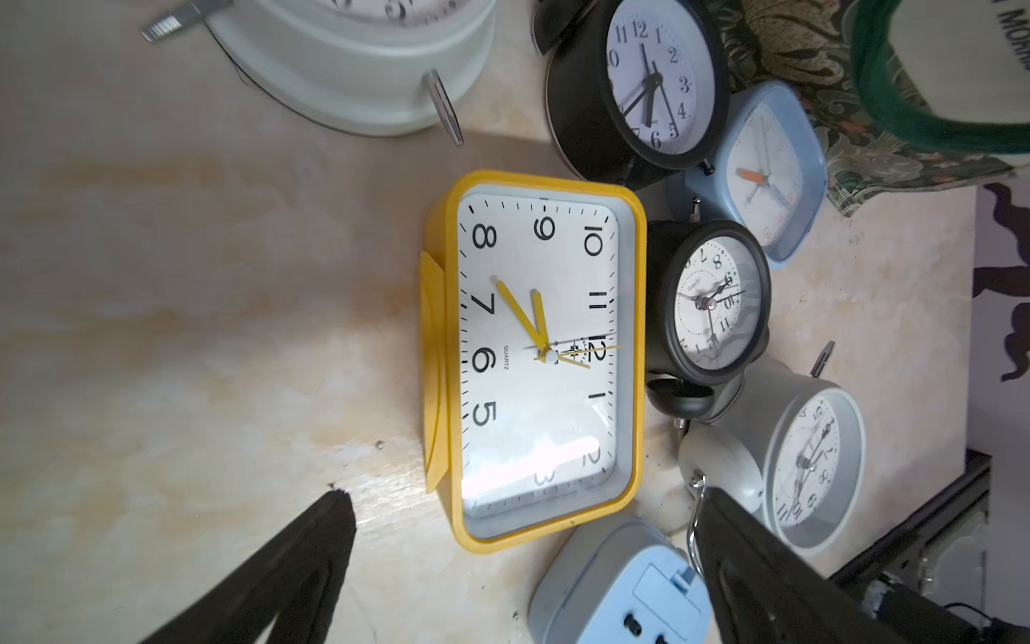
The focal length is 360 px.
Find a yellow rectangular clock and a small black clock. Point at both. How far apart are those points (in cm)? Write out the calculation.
Yellow rectangular clock: pixel (531, 280), depth ≈ 15.2 cm
Small black clock: pixel (638, 95), depth ≈ 16.7 cm
Offset in the image plane ≈ 9.5 cm
Depth offset = 16.7 − 15.2 = 1.5 cm
Straight-line distance = √(offset in the image plane² + depth offset²) = √(9.5² + 1.5²) = 9.6 cm
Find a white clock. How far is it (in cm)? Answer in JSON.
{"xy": [778, 448], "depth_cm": 20.1}
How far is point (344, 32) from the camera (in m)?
0.106
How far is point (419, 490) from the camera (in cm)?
17.1
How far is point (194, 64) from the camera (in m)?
0.126
